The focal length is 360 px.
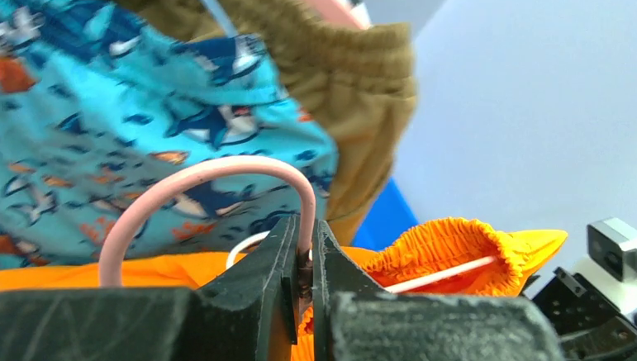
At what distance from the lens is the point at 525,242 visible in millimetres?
218

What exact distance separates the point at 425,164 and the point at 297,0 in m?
0.799

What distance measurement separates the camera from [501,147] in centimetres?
79.2

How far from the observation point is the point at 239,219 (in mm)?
285

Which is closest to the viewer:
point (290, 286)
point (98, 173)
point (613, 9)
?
point (290, 286)

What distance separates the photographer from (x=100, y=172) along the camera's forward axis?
0.875 ft

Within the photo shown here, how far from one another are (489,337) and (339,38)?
0.632 feet

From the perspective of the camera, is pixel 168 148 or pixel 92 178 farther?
pixel 92 178

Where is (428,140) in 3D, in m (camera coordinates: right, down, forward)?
(0.285, -0.105, 0.931)

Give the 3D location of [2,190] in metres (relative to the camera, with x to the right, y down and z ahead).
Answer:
(-0.277, 0.009, 0.310)

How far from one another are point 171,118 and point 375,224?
0.645 meters

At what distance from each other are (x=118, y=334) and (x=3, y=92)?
30.2cm

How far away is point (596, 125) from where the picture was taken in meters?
0.658

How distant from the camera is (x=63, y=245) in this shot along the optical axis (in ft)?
1.116

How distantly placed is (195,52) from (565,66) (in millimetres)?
747

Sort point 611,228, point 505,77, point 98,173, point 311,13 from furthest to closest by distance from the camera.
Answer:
1. point 505,77
2. point 611,228
3. point 98,173
4. point 311,13

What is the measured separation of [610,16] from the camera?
0.633m

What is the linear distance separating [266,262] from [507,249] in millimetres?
164

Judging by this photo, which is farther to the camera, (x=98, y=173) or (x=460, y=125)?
(x=460, y=125)

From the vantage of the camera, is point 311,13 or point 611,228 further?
point 611,228

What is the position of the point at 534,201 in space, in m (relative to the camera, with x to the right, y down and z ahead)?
(0.454, 0.043, 0.746)

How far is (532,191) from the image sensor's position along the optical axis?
0.748 metres

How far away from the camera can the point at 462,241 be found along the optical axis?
0.220m
